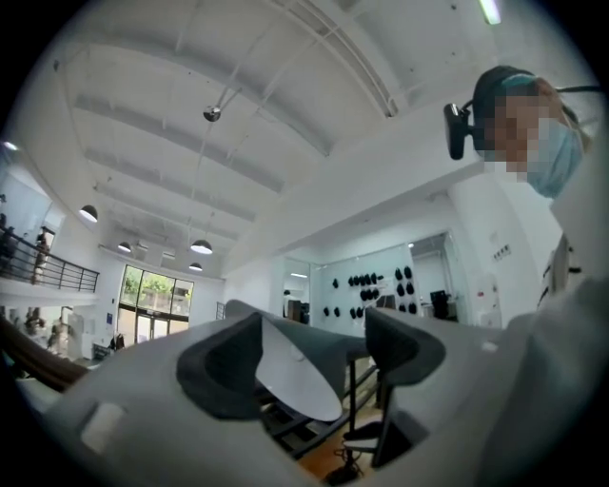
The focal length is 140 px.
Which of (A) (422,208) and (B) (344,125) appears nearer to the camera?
(B) (344,125)

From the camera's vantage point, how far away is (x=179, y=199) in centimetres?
300.6

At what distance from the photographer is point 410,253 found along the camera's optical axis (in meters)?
2.747

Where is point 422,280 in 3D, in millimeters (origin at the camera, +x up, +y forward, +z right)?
(-1516, 4806, 4445)

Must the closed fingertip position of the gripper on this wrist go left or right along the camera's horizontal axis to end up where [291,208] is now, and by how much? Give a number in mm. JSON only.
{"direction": "left", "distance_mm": 361}

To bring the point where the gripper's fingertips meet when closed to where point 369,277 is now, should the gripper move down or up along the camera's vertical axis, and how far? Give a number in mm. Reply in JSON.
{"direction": "down", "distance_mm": 786}

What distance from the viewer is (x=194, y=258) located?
4933 mm

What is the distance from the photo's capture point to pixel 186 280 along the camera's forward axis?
15.744 feet

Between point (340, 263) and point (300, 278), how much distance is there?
1.192 m

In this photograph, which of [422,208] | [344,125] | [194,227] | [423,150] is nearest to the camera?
[423,150]

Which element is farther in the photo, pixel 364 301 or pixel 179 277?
pixel 179 277

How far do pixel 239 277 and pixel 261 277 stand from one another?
157.7cm

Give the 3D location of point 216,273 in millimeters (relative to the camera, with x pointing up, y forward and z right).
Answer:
(-1334, 5427, -3999)

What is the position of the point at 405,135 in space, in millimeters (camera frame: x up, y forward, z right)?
(1249, 1265, 1112)

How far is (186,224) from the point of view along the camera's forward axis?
12.086ft

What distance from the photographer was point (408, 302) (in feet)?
8.180

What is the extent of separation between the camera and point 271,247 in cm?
279.3

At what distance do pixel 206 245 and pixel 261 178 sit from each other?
2.000 metres

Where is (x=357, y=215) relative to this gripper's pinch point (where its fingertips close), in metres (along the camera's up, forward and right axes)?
(0.360, 1.473, 0.526)

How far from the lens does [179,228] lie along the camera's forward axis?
3.871 metres

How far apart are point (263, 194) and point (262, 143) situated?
1336 mm

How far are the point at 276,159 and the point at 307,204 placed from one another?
126.6cm

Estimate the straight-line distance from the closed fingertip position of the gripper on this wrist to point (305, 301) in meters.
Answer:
4.148

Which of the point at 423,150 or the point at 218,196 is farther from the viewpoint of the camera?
the point at 218,196

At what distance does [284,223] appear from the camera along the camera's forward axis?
269.6 centimetres

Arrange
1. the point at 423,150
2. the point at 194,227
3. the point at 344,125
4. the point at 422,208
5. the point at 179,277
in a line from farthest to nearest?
the point at 179,277 > the point at 194,227 > the point at 422,208 > the point at 344,125 > the point at 423,150

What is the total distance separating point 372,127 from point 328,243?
3150 millimetres
